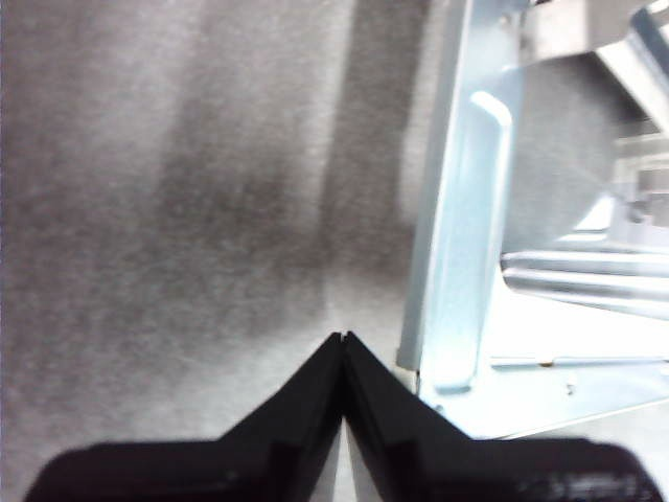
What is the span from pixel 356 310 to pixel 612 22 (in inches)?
5.59

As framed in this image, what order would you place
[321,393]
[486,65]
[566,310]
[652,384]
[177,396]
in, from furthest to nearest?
[652,384] → [566,310] → [486,65] → [177,396] → [321,393]

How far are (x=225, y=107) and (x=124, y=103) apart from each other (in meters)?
0.025

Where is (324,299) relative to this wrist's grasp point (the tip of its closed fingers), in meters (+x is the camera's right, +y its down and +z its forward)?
(-0.007, -0.014, 0.032)

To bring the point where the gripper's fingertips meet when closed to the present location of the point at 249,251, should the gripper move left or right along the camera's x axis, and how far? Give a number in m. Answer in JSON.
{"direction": "left", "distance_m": 0.027}

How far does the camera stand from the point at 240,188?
13.0cm

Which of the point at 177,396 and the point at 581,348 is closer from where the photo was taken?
the point at 177,396

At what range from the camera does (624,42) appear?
7.63 inches

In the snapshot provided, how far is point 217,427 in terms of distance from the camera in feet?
0.437

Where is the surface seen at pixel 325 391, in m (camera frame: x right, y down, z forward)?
(-0.003, 0.028, 0.096)

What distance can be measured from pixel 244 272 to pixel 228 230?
1.3cm

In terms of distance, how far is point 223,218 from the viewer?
128 mm

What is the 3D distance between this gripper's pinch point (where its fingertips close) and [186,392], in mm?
43

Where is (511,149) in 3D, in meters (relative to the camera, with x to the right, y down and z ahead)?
(0.064, -0.039, 0.181)

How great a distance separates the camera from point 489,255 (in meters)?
0.159

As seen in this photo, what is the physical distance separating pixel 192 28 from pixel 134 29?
0.014 meters

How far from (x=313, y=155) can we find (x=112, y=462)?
107 mm

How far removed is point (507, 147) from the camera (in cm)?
17.7

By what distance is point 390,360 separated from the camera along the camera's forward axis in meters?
0.182

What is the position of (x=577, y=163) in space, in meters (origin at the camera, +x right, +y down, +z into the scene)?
(0.135, -0.050, 0.273)

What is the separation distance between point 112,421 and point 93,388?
0.033 feet

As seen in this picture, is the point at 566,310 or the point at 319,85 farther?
the point at 566,310

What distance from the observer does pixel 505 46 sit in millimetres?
177

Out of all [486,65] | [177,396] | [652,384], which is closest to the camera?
[177,396]

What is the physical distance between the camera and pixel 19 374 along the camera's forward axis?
0.099m

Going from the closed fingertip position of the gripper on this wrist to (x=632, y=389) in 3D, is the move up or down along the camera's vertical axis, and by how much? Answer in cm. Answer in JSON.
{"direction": "down", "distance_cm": 4.1}

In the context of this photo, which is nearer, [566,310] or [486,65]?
[486,65]
